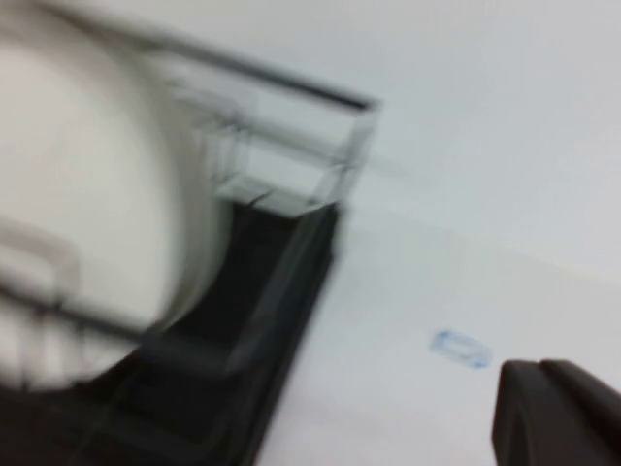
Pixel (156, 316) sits 0.303m from the camera.
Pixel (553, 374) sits 0.107m from the camera.
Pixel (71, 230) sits 0.301m from the camera.
